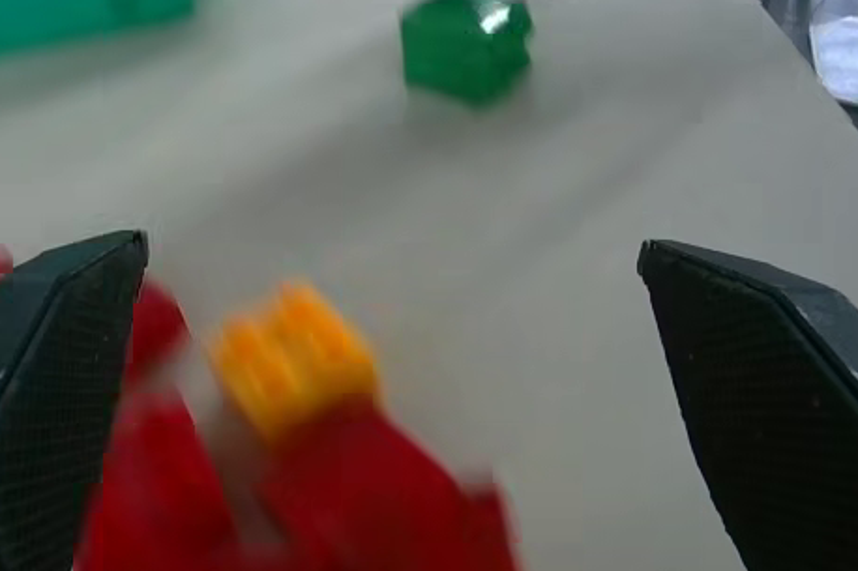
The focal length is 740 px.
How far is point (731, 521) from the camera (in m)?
0.079
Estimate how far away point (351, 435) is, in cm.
17.0
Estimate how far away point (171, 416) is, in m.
0.179
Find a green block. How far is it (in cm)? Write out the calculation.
Location: (465, 36)
Edge pixels: (402, 34), (529, 58)
Apparent size = sqrt((529 - 402)^2 + (58 - 34)^2) = 129 px
Physical size: about 5.6 cm
Depth = focal length * physical size / apparent size = 740 * 5.6 / 129 = 32.1 cm
